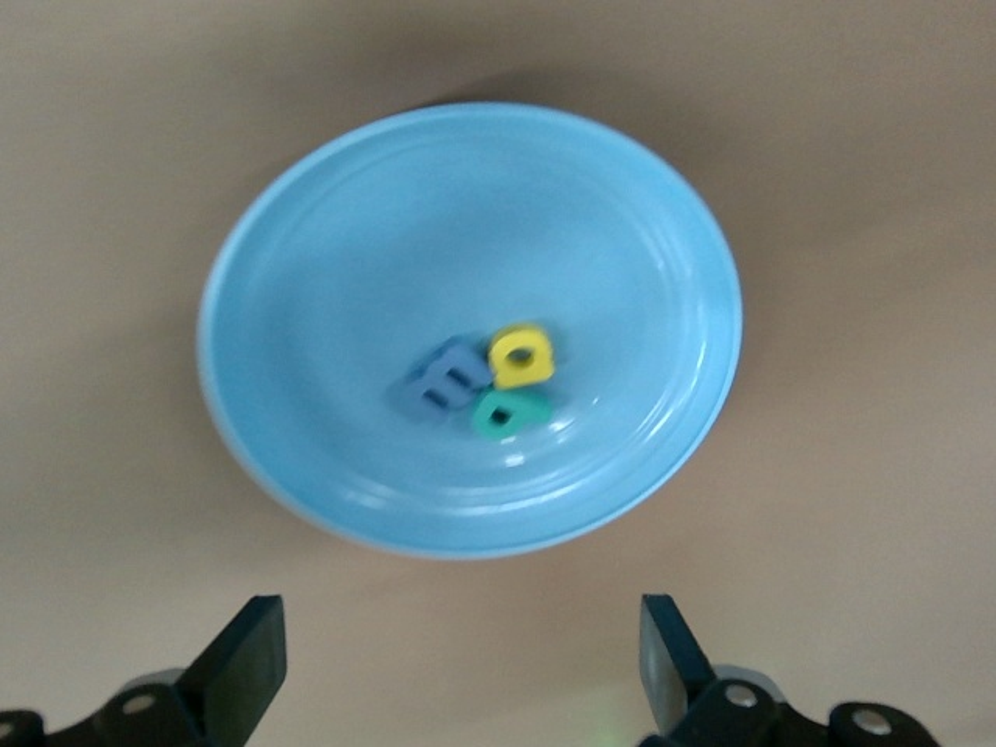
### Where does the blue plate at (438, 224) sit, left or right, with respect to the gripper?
Left.

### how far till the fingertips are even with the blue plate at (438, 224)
The blue plate at (438, 224) is 57 millimetres ahead.

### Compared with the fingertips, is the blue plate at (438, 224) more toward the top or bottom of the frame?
The blue plate at (438, 224) is closer to the top edge than the fingertips.

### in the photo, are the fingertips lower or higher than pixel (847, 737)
The fingertips are higher in the photo.

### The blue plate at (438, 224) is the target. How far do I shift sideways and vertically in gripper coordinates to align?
You'd move 12 millimetres to the left and 112 millimetres up.

